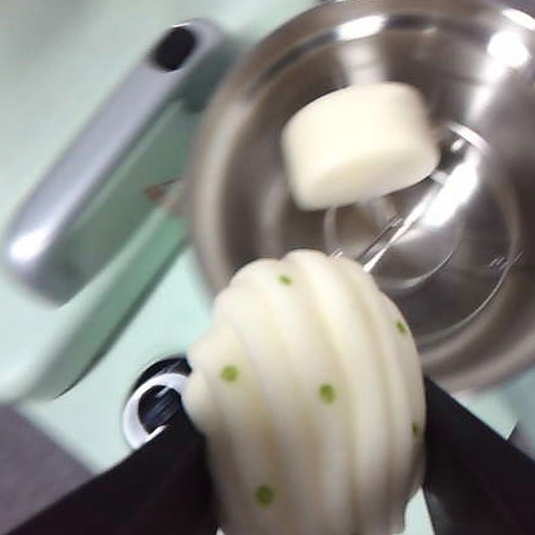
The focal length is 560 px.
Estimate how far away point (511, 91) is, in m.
0.22
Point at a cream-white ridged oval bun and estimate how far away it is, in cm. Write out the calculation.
Location: (303, 397)
Edges: (185, 406), (424, 406)
Span in the image = 424 − 185 = 239 px
Real span ≈ 4.2 cm
Distance from the camera = focal length × real span / span in the image = 560 × 4.2 / 239 = 9.8 cm
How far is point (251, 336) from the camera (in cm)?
9.6
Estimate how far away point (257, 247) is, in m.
0.23
